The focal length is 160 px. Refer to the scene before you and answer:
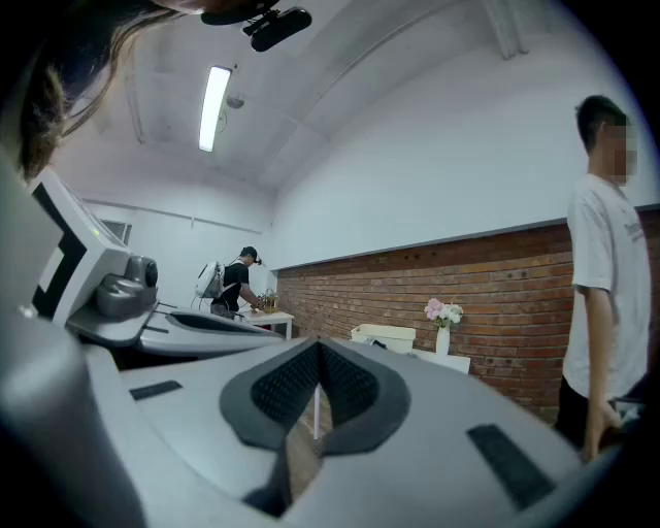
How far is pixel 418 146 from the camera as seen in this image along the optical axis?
2.758 feet

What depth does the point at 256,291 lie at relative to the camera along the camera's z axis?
8.481 feet

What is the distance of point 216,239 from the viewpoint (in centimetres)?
225.5

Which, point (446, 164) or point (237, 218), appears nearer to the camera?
point (446, 164)

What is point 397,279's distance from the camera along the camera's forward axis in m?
1.076

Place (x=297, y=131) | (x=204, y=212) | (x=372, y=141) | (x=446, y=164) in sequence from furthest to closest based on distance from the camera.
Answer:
(x=204, y=212), (x=297, y=131), (x=372, y=141), (x=446, y=164)

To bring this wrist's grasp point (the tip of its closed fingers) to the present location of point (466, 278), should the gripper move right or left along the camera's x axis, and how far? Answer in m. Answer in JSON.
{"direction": "right", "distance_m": 0.848}

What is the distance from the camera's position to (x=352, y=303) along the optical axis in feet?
4.520

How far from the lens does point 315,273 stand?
1886mm

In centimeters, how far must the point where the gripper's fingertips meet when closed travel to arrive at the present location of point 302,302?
198.4

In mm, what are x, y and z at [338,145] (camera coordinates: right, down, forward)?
(192, -1390, 1569)

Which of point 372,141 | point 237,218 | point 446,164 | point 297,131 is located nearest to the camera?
point 446,164

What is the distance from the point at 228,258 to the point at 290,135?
2.076 metres

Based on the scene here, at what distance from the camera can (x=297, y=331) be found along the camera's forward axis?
2032 millimetres

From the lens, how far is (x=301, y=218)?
6.621ft

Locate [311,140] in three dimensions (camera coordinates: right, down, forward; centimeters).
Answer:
(-14.4, -169.6, 181.1)

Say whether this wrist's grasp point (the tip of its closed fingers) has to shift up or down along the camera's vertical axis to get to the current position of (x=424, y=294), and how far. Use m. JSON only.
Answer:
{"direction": "down", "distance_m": 0.148}

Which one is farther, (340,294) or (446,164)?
(340,294)

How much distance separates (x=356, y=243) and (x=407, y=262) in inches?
16.83

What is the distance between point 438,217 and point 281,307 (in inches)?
96.02

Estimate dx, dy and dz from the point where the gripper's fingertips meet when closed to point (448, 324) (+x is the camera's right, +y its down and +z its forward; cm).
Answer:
(69.4, 27.8, 57.8)

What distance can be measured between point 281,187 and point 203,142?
165.0 cm

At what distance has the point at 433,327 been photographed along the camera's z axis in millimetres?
822

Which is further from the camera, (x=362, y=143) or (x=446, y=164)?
(x=362, y=143)

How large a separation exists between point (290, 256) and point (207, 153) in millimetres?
2204

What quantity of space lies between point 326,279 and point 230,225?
1958mm

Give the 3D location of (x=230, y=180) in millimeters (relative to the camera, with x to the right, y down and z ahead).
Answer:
(-1693, -1531, 2427)
